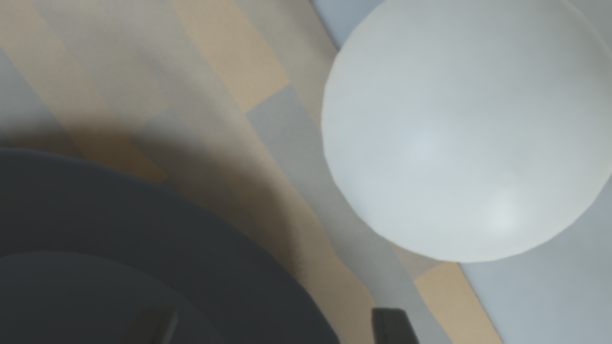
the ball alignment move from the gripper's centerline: right by 0.037m and up by 0.053m
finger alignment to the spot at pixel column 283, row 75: right by 0.000m and up by 0.047m
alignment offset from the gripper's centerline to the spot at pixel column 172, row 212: left by 0.032m and up by 0.011m
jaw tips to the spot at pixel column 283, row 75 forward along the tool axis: 0.052m
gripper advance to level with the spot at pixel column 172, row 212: 0.031m
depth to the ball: 0.088m
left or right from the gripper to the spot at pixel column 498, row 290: right
